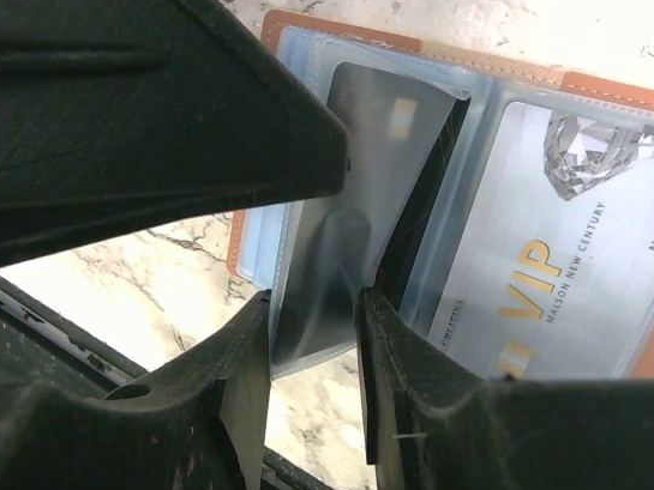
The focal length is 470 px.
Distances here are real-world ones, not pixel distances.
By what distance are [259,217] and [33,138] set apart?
5.13 inches

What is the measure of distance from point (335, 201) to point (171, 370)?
6.2 centimetres

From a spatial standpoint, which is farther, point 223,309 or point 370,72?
point 223,309

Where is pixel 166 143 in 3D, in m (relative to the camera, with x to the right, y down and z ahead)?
(-0.023, -0.015, 0.069)

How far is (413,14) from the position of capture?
0.485 feet

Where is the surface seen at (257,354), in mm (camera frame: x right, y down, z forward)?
(-16, 24, 106)

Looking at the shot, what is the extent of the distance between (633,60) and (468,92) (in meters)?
0.04

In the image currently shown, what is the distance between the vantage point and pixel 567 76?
0.13 m

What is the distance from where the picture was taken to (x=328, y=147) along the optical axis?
0.270 feet

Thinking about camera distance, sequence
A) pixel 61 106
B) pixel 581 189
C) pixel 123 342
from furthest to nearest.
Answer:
1. pixel 123 342
2. pixel 581 189
3. pixel 61 106

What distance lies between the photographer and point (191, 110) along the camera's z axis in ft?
0.23

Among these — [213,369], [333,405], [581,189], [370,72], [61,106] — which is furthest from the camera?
[333,405]

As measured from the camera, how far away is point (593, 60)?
0.424 feet

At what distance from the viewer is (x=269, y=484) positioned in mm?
231

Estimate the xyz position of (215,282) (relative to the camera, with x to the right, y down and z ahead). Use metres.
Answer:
(-0.049, 0.017, 0.211)

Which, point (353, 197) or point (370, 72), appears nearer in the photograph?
point (353, 197)

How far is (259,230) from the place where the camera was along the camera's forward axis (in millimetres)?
193

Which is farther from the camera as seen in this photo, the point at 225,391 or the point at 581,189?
the point at 581,189

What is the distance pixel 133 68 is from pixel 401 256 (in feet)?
0.36

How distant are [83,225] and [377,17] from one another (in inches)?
4.89

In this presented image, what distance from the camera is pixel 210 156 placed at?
7.2cm

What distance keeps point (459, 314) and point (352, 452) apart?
8.6cm

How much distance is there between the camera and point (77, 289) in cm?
25.7
